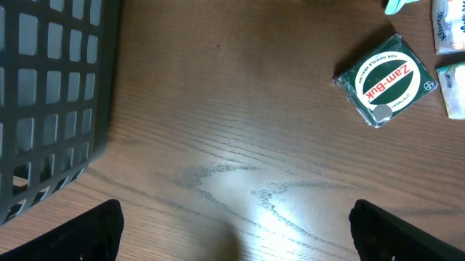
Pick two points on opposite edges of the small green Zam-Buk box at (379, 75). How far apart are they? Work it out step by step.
Actual size ≈ 6.1 cm
Edge pixels: (366, 56), (404, 108)
Size in pixels = √((404 − 366)² + (108 − 56)²) = 64 px
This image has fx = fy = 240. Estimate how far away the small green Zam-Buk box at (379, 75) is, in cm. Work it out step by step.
Depth = focal length × actual size / size in pixels = 240 × 6.1 / 64 = 22.9 cm
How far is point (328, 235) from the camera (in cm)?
27.5
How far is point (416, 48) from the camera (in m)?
0.227
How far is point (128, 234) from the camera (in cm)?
32.5
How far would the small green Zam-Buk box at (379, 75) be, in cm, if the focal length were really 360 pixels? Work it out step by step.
Depth = focal length × actual size / size in pixels = 360 × 6.1 / 64 = 34.3 cm
